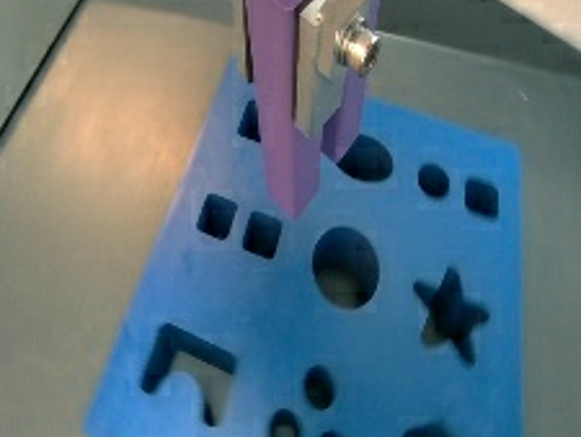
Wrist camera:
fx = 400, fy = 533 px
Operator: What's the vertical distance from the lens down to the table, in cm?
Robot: 29.4
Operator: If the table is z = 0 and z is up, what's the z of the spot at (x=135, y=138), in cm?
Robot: 0.0
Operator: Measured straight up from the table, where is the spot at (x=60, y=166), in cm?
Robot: 0.0
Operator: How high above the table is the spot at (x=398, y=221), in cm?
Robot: 5.0
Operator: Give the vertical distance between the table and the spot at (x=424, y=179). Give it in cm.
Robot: 3.9
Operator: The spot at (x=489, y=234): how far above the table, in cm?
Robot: 5.1
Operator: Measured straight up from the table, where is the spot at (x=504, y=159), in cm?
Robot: 5.1
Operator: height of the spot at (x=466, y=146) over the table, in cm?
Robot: 5.1
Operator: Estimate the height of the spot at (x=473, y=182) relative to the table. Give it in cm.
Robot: 4.7
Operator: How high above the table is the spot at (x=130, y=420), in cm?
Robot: 4.9
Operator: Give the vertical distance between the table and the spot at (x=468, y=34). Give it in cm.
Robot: 1.6
